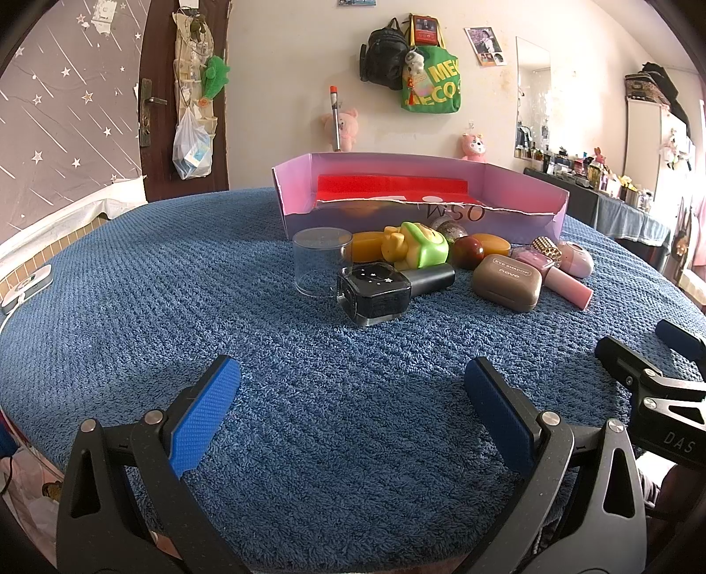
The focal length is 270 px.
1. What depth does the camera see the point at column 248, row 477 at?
6.7 centimeters
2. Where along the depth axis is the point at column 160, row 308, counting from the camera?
14.6 centimeters
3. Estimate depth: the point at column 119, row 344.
11.3 centimeters
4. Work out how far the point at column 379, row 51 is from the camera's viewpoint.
90.7 centimeters
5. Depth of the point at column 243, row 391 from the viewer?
10.0 centimeters
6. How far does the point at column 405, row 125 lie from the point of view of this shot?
127.0 centimeters
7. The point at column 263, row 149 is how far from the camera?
132.4 centimeters
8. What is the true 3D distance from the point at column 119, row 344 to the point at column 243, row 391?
9.1 centimeters
